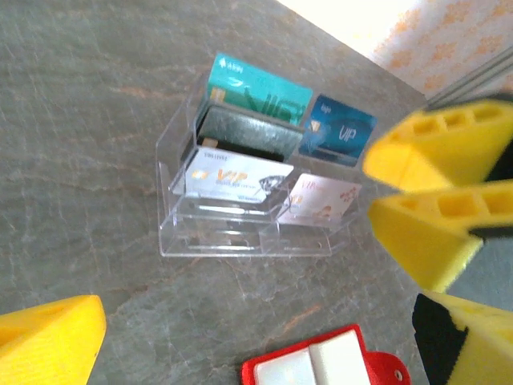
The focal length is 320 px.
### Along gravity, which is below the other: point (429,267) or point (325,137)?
It's point (325,137).

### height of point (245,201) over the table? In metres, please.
Its height is 0.030 metres.

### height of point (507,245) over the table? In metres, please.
It's 0.207 metres up.

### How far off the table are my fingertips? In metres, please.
The drop is 0.157 metres.

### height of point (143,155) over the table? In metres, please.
It's 0.000 metres up.

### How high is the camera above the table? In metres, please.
The camera is at 0.239 metres.

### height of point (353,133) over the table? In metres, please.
It's 0.096 metres up.

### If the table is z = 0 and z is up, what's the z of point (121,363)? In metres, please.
It's 0.000 metres up.

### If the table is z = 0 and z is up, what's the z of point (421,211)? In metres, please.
It's 0.188 metres up.

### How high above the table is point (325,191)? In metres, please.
It's 0.059 metres up.

